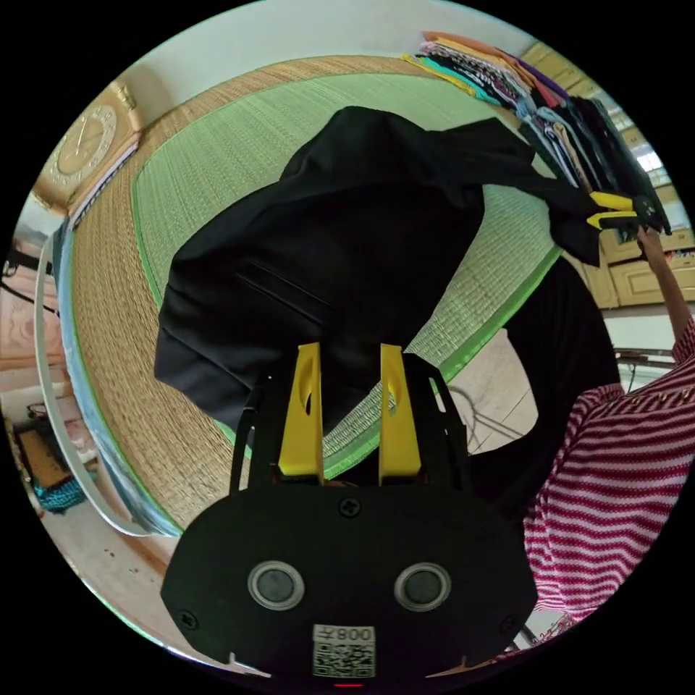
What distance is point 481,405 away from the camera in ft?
2.556

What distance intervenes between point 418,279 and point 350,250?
74 mm

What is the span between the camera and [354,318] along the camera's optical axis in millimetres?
177

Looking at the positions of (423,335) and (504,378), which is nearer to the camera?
(423,335)

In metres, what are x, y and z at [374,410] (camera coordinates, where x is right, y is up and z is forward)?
(0.024, -0.055, 0.193)

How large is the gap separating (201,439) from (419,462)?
0.776 ft

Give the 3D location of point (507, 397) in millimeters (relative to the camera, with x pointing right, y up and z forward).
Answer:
(758, -211, 794)

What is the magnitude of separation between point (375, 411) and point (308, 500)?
0.151 metres

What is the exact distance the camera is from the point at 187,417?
0.184 metres

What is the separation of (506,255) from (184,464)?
525 millimetres

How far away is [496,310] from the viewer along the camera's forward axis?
219 millimetres

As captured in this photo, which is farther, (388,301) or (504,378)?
(504,378)

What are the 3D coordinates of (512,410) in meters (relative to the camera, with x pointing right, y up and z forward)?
(0.808, -0.284, 0.802)

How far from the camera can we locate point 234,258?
16.0 cm

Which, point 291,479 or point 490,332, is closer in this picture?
point 291,479

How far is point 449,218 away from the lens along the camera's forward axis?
202 millimetres

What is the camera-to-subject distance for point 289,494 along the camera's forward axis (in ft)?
0.160

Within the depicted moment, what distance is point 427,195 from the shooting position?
193mm

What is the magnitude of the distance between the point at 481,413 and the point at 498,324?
2.482 feet

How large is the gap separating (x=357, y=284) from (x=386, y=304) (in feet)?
0.110

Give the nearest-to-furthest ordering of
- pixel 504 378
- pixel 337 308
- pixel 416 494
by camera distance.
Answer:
pixel 416 494, pixel 337 308, pixel 504 378

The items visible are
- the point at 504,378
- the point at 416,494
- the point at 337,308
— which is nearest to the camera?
the point at 416,494

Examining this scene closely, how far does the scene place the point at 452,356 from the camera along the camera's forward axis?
21.2 cm
